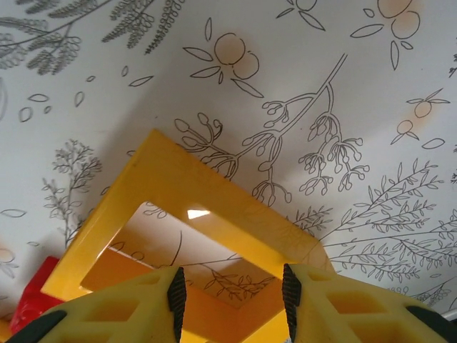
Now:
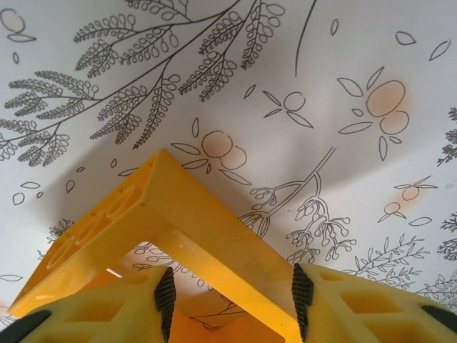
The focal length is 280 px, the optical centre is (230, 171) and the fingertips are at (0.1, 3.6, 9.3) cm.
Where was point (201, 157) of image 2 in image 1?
[214, 64]
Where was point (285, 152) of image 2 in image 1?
[298, 59]
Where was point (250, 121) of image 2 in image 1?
[263, 22]
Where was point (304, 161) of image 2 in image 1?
[316, 69]
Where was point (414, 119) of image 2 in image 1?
[425, 21]
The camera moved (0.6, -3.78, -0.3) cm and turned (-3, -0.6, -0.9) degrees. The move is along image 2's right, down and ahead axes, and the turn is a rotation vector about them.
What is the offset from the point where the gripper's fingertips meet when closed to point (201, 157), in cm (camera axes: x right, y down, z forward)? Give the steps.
In image 1: (214, 64)
Lens distortion: small
Corrected for the turn = (214, 64) rotated by (3, 0.6, 0.9) degrees = (218, 47)
Parallax in y = 47 - 157 = -110 px
Pixels from centre = 47 - 171 = -124 px
Depth = (focal length · move down - pixels from centre · move ahead) / parallax = (280 · (-3.78) - (-124) · (-0.3)) / (-110) = (-1058.4 - 37.2) / (-110) = -1095.6 / (-110) = 10.0 cm
Right of the camera = (x - centre x) · depth / focal length = (201 - 230) · 10.0 / 280 = -1.0 cm
Down from the camera = (y - centre y) · depth / focal length = (157 - 171) · 10.0 / 280 = -0.5 cm
From the fingertips = (right, down, depth) - fingertips = (-1.0, -0.5, 10.0) - (0.1, 3.6, 9.3) = (-1.1, -4.1, 0.7) cm
Between the fingers? no
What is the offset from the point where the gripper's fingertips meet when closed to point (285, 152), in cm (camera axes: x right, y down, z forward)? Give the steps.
In image 1: (298, 59)
Lens distortion: small
Corrected for the turn = (298, 59) rotated by (3, 0.6, 0.9) degrees = (305, 42)
Parallax in y = 42 - 152 = -110 px
Pixels from centre = 42 - 171 = -129 px
Depth = (focal length · move down - pixels from centre · move ahead) / parallax = (280 · (-3.78) - (-129) · (-0.3)) / (-110) = (-1058.4 - 38.7) / (-110) = -1097.1 / (-110) = 10.0 cm
Right of the camera = (x - centre x) · depth / focal length = (285 - 230) · 10.0 / 280 = 2.0 cm
Down from the camera = (y - centre y) · depth / focal length = (152 - 171) · 10.0 / 280 = -0.7 cm
From the fingertips = (right, down, depth) - fingertips = (2.0, -0.7, 10.0) - (0.1, 3.6, 9.3) = (1.9, -4.3, 0.7) cm
Between the fingers? no
